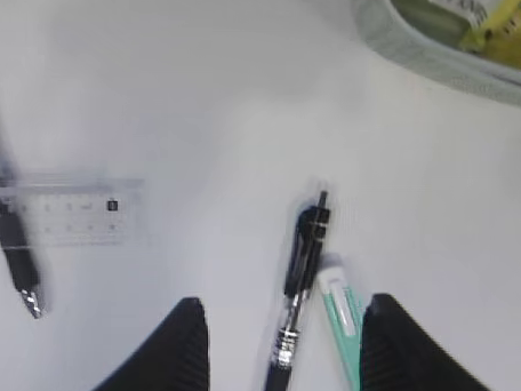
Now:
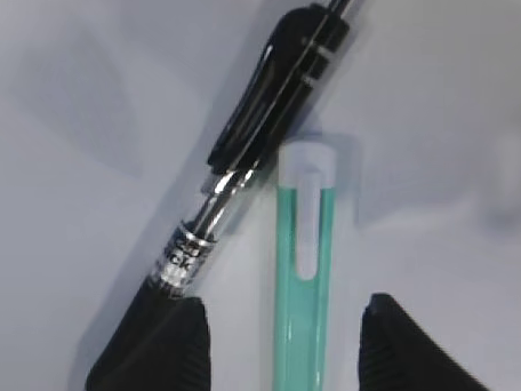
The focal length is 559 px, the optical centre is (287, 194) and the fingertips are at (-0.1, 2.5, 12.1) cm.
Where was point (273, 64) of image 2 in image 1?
[301, 237]
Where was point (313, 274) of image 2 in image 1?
[354, 334]
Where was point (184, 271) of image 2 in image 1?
[289, 352]
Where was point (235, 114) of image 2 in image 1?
[290, 266]
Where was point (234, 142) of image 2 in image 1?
[294, 279]
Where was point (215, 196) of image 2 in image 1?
[293, 308]
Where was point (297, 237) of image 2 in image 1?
[340, 316]
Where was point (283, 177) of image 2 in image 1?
[323, 288]
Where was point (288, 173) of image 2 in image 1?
[325, 285]
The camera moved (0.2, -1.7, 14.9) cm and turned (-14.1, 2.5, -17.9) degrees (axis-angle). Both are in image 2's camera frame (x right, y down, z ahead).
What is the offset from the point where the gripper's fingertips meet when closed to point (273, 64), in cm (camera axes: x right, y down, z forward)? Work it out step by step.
In image 1: (301, 237)
Lens distortion: small
Corrected for the turn = (301, 237) rotated by (14.1, -2.5, 17.9) degrees = (284, 99)
Disparity in y = 99 - 64 = 35 px
Pixels from centre = 99 - 194 = -95 px
Depth = (focal length * move down - pixels from centre * move ahead) / disparity = (559 * (-1.7) - (-95) * 14.9) / 35 = (-950.3 - (-1415.5)) / 35 = 465.2 / 35 = 13.3 cm
Right of the camera = (x - centre x) * depth / focal length = (273 - 287) * 13.3 / 559 = -0.3 cm
Down from the camera = (y - centre y) * depth / focal length = (64 - 194) * 13.3 / 559 = -3.1 cm
Offset = (right, down, depth) - fingertips = (-0.3, -3.1, 13.3) - (-0.1, 2.5, 12.1) = (-0.2, -5.6, 1.2) cm
Between the fingers? no
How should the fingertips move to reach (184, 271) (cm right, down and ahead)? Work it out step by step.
In image 1: (289, 352)
Lens distortion: small
Corrected for the turn = (289, 352) rotated by (14.1, -2.5, 17.9) degrees = (239, 202)
Disparity in y = 202 - 271 = -69 px
Pixels from centre = 202 - 194 = 8 px
Depth = (focal length * move down - pixels from centre * move ahead) / disparity = (559 * (-1.7) - 8 * 14.9) / (-69) = (-950.3 - 119.2) / (-69) = -1069.5 / (-69) = 15.5 cm
Right of the camera = (x - centre x) * depth / focal length = (184 - 287) * 15.5 / 559 = -2.9 cm
Down from the camera = (y - centre y) * depth / focal length = (271 - 194) * 15.5 / 559 = 2.1 cm
Offset = (right, down, depth) - fingertips = (-2.9, 2.1, 15.5) - (-0.1, 2.5, 12.1) = (-2.8, -0.4, 3.4) cm
Between the fingers? no
